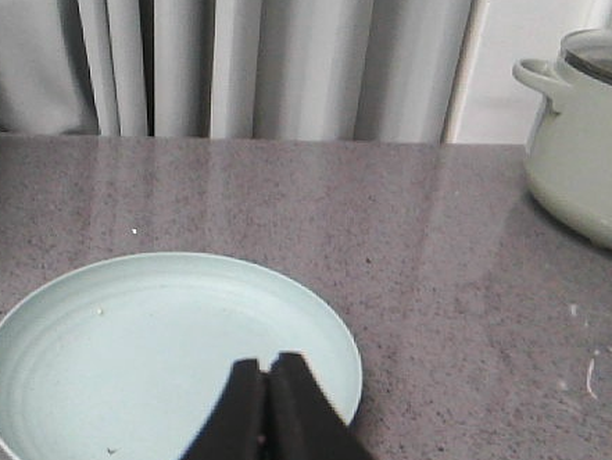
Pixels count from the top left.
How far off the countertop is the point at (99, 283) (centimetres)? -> 2.0
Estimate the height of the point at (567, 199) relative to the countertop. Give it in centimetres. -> 3.8
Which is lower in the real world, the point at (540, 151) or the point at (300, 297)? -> point at (300, 297)
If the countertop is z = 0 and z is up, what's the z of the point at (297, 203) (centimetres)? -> 0.0
